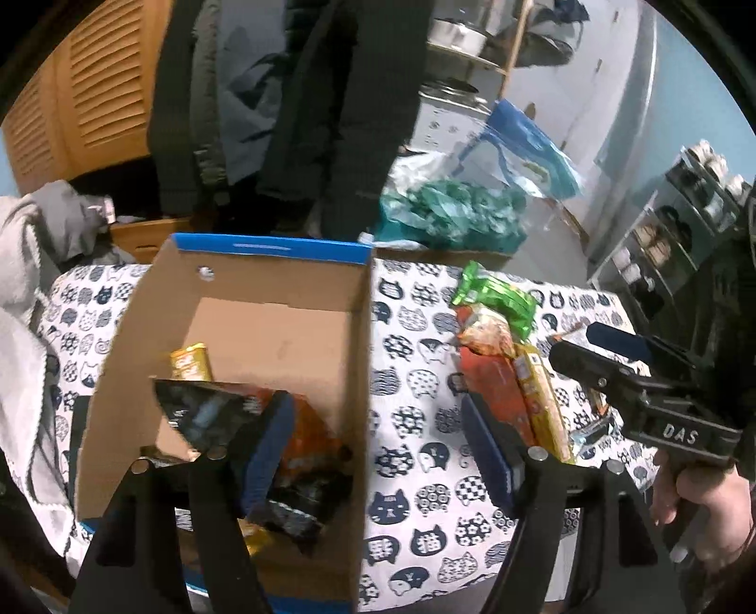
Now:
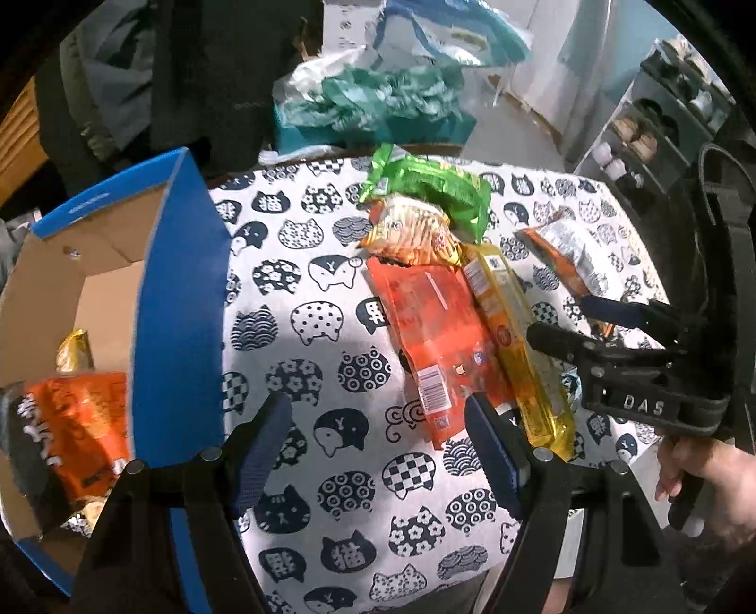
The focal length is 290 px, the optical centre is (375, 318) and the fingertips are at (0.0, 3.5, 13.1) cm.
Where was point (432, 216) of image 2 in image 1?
[502, 324]
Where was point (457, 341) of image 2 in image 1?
[508, 408]
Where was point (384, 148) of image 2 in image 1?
[472, 265]
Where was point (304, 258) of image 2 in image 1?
[414, 337]
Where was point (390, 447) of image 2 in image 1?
[461, 471]
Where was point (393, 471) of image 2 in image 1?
[462, 486]
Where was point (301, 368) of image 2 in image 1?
[413, 412]
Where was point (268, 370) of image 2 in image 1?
[393, 410]
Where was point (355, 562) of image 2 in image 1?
[433, 547]
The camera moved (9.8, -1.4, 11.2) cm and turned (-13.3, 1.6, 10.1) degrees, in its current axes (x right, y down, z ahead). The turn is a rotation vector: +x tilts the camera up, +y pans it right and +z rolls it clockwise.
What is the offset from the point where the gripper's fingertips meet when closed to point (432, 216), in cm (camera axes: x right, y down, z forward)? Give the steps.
Same point in image 1: (502, 324)
Lens distortion: too large to triangulate
Depth by eye ≈ 22.9 cm
Right of the camera ≈ 4.7 cm
Down from the camera ≈ -8.6 cm
From the fingertips = (right, down, depth) - fingertips = (4.7, -8.6, 22.9) - (0.0, 3.5, 13.1) = (4.7, -12.1, 9.8) cm
Between the fingers? no
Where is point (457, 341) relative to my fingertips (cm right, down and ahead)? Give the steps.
Same point in image 1: (508, 408)
Lens distortion: too large to triangulate
Depth by eye ≈ 21.3 cm
Right of the camera = (x - centre x) × depth / focal length = (457 - 375) × 21.3 / 290 = 6.0 cm
Down from the camera = (y - centre y) × depth / focal length = (341 - 318) × 21.3 / 290 = 1.7 cm
From the fingertips = (right, down, depth) - fingertips = (6.0, 1.7, 21.3) - (0.0, 3.5, 13.1) = (6.0, -1.8, 8.2) cm
Between the fingers? no
